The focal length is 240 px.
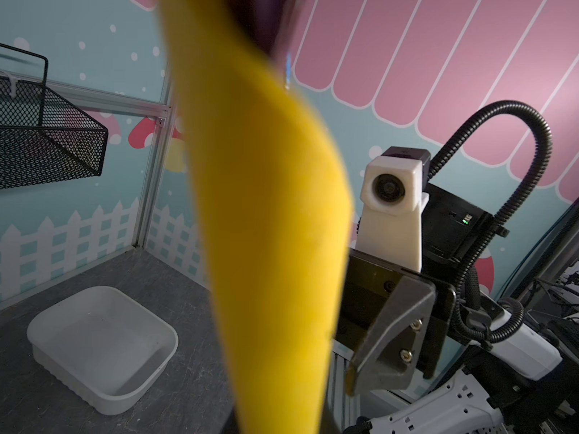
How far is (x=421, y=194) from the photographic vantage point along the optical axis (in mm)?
164

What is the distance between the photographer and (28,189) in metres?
0.470

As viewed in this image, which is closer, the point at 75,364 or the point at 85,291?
the point at 75,364

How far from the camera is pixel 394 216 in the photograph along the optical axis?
17.9 centimetres

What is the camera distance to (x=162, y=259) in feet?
2.793

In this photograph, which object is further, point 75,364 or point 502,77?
point 502,77

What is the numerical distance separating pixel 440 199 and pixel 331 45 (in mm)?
494

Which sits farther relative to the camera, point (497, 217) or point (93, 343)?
point (93, 343)

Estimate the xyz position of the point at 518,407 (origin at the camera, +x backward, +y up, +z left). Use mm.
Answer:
(-379, -262, -336)

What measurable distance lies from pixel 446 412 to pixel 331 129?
55.6 cm

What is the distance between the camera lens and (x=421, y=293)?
0.154 metres

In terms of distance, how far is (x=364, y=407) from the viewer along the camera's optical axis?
2.073 feet

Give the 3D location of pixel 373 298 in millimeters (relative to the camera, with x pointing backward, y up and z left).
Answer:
(-185, -57, -63)

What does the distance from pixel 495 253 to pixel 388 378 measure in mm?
618

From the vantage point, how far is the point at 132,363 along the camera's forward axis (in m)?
0.502

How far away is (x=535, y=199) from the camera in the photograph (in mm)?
553

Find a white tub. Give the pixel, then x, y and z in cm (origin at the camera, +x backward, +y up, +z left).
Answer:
(98, 338), at (-51.0, -24.2, 40.8)

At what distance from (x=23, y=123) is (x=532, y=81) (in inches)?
37.58
